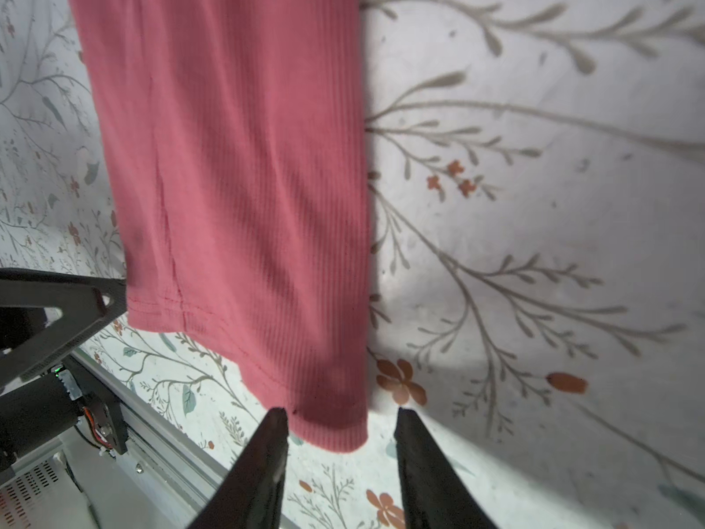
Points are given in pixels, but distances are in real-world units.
The point at x=658, y=388 and the point at x=27, y=389 sit about 0.47 meters from each other.
The scene depth at the point at x=319, y=501 is 0.15 meters.
Depth-wise, of the point at x=7, y=52 and the point at x=298, y=442, the nearer is the point at x=298, y=442.
Seen from the camera, of the point at x=453, y=256 and the point at x=27, y=389 the further one is the point at x=27, y=389.
Comparing the point at x=92, y=328 with the point at x=658, y=388, the object at greater depth is the point at x=92, y=328.
